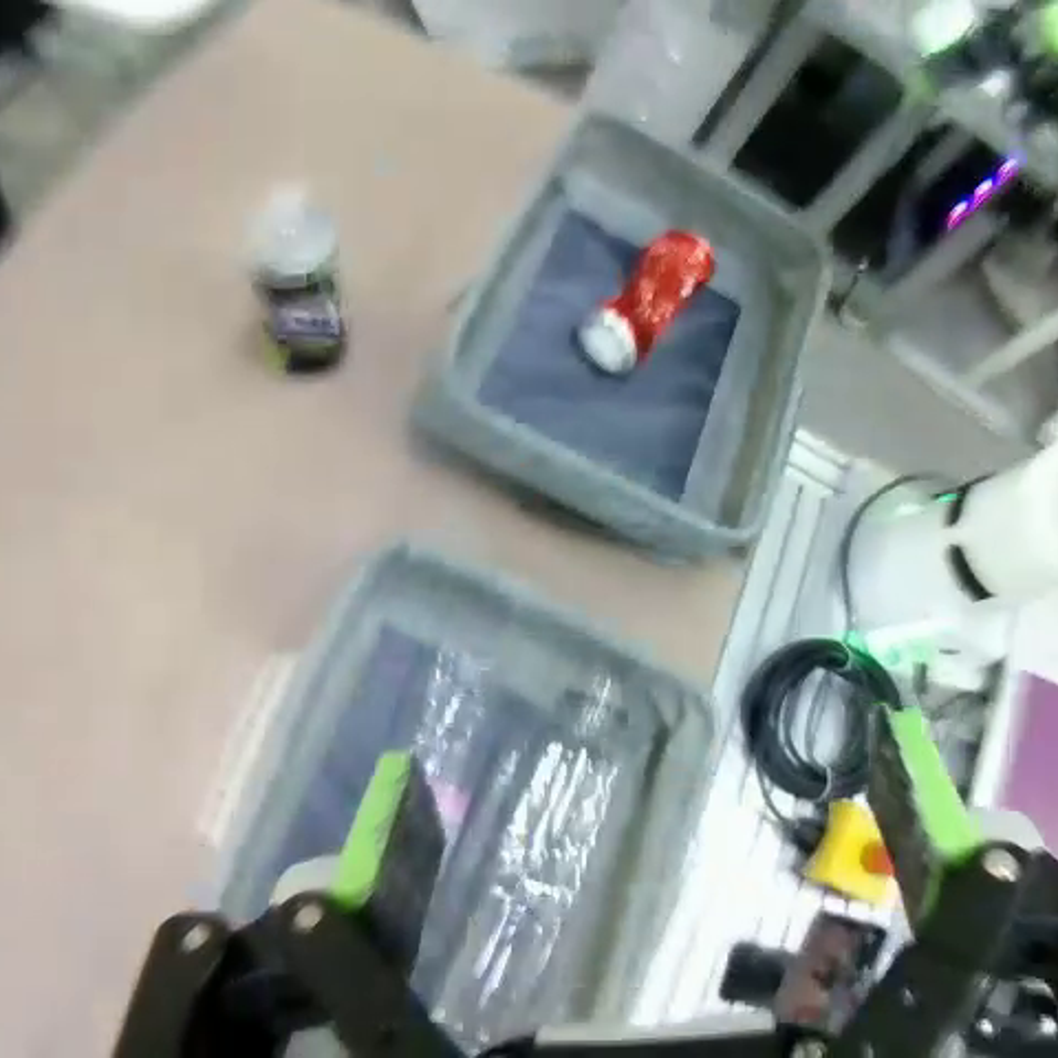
Question: How far away from the viewer does the crushed red can sit in centimeters?
Answer: 52.9cm.

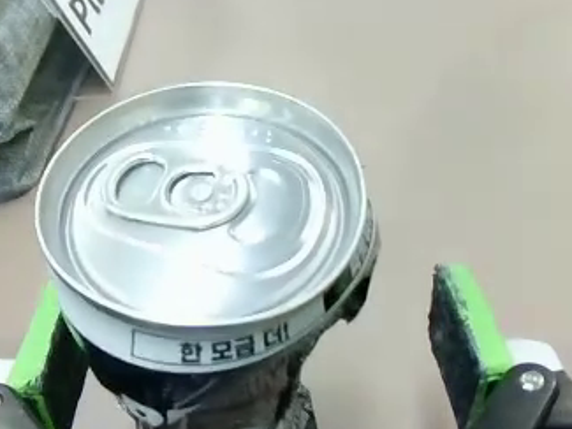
Question: How far away from the viewer does the lid at [203, 204] sit in centimeters?
Answer: 10.4cm.

